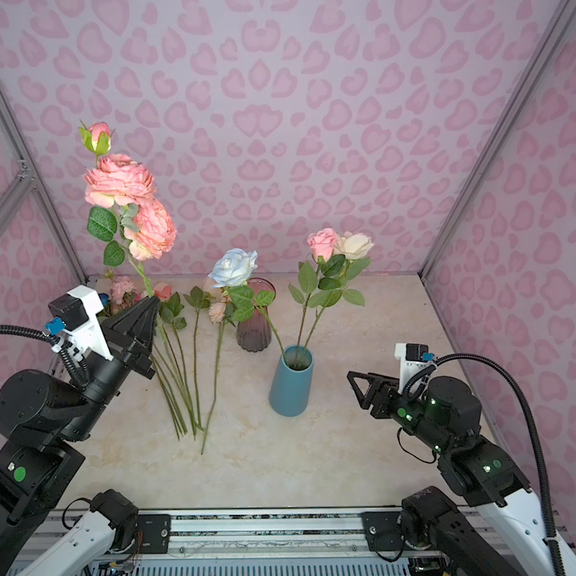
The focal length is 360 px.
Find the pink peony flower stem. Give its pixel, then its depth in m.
(121, 286), 1.046 m
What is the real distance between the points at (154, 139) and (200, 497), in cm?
87.1
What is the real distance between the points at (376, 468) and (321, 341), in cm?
36.2
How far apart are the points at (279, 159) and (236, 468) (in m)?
0.791
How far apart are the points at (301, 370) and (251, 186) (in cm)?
55.0
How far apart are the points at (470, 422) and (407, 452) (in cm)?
14.2
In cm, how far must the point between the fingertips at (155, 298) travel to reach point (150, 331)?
4.8
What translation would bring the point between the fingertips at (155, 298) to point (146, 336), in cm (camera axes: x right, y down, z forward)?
-1.1, 5.4, -0.9
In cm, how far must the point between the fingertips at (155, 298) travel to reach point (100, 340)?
10.9
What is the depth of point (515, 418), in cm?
88.9
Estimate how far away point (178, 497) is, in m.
0.803
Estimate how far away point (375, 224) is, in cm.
111.5
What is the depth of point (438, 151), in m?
0.939
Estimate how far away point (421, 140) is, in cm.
91.9
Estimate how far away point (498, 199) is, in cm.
94.1
